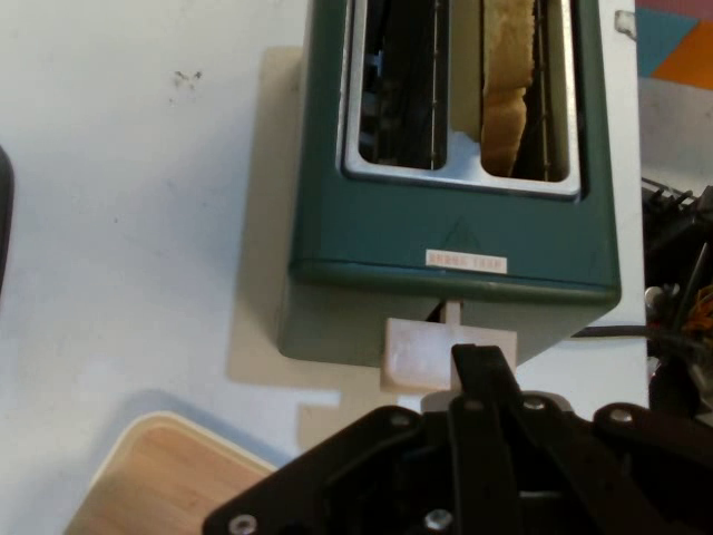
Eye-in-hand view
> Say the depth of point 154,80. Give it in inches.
Looks like 16.9 in.
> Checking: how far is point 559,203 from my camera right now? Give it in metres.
Around 0.257 m.
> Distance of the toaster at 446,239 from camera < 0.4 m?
Yes
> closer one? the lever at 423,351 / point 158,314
It's the lever at 423,351.
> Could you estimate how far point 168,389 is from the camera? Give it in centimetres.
About 37.0 cm.
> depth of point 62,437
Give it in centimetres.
Depth: 35.6 cm.
